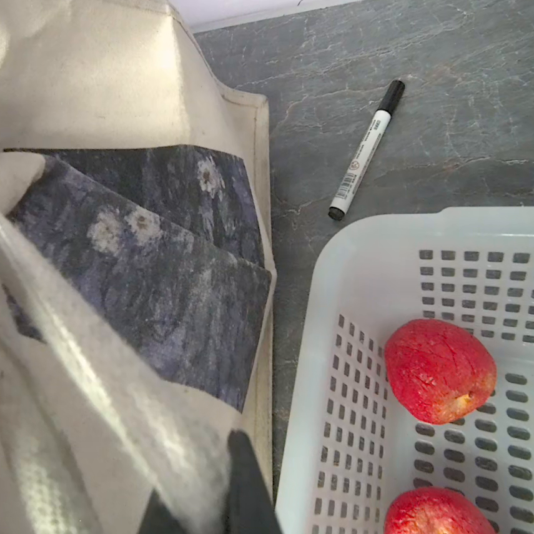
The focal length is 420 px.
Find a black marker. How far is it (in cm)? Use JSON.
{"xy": [381, 118], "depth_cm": 37.1}
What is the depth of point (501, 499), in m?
0.231
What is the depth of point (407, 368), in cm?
23.5
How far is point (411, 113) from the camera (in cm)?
37.4
